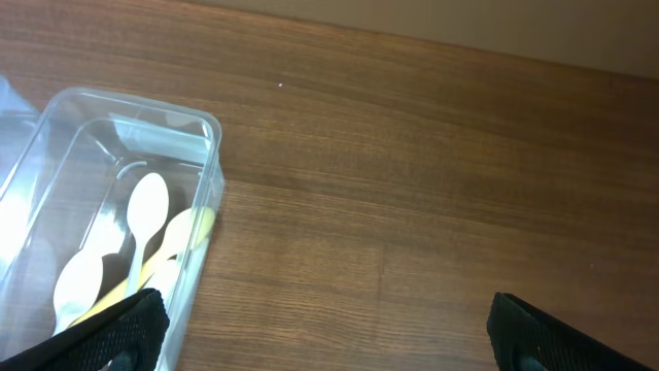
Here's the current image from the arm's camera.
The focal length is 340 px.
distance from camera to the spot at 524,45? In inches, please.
18.0 inches
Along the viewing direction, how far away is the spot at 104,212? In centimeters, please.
32.4 centimeters
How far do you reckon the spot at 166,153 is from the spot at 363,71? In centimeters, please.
25.5 centimeters
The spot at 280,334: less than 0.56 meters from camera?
yes
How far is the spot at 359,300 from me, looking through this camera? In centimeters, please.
33.0 centimeters
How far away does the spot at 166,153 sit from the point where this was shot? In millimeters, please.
333 millimeters
